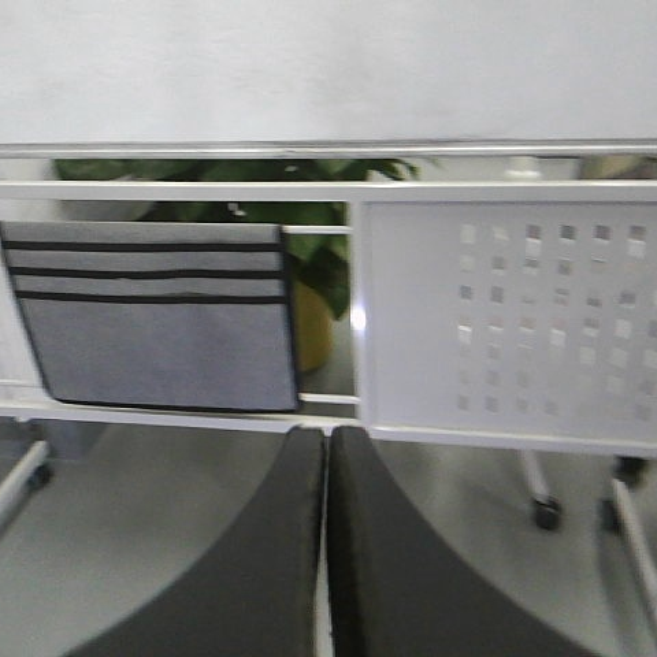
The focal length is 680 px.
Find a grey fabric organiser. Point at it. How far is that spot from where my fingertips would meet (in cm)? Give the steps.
Where the fingertips would meet: pixel (325, 474), depth ≈ 12.0 cm
Grey fabric organiser: pixel (153, 315), depth ≈ 94.8 cm
Forward = object depth - fingertip depth = 94.8 - 12.0 = 82.8 cm
Right of the fingertips ≈ -23.9 cm
Down from the fingertips ≈ -1.6 cm
Distance = sqrt(forward^2 + right^2 + down^2) = sqrt(82.8^2 + (-23.9)^2 + (-1.6)^2) = 86.2 cm
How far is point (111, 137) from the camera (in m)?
0.856
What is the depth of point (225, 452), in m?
1.628
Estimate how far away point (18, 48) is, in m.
0.826
